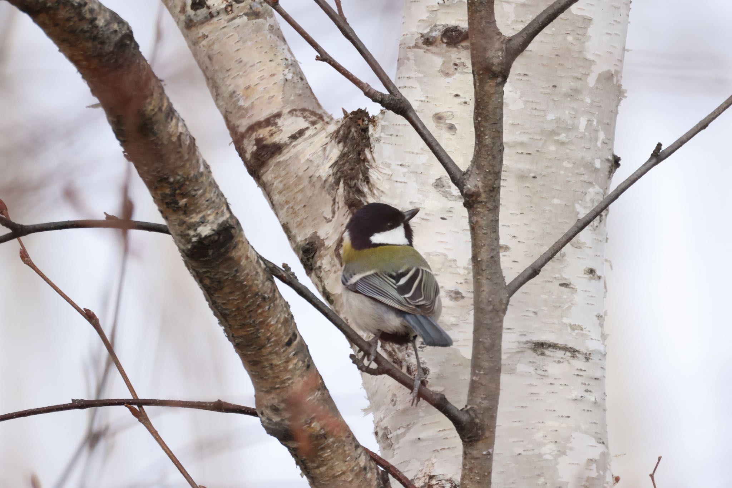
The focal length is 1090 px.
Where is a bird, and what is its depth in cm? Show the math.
Location: (390, 281)
Opposite edges: (364, 206), (416, 397)
Span in pixels = √((416 − 364)² + (397 − 206)²) = 198 px
Real span ≈ 10.4 cm
Depth = focal length × real span / span in pixels = 1090 × 10.4 / 198 = 57.3 cm
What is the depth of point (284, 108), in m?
0.597
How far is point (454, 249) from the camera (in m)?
0.535
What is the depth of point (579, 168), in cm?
54.1
